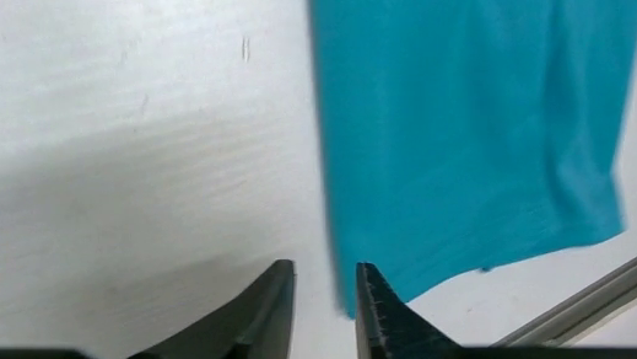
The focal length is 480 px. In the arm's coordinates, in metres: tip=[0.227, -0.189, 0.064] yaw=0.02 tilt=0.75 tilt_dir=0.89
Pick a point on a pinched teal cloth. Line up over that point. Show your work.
Pinched teal cloth: pixel (476, 38)
Where the gripper would land: (257, 222)
Gap right in the image ≈ 0.107 m
Gap up in the image ≈ 0.070 m
Image right, in the arm's axes = (cos(yaw), sin(yaw)) = (cos(0.02), sin(0.02)) = (1.000, 0.020)
Image up, in the arm's axes = (-sin(yaw), cos(yaw)) = (-0.020, 1.000)
Move = gap right × image right + gap up × image up = 0.107 × (1.000, 0.020) + 0.070 × (-0.020, 1.000) = (0.106, 0.072) m
New position = tip + move = (0.227, -0.189) + (0.106, 0.072) = (0.333, -0.117) m
Length of the move = √(0.106² + 0.072²) = 0.128 m
Lined up to begin with (within 0.02 m)? 0.128 ≥ 0.02, so no
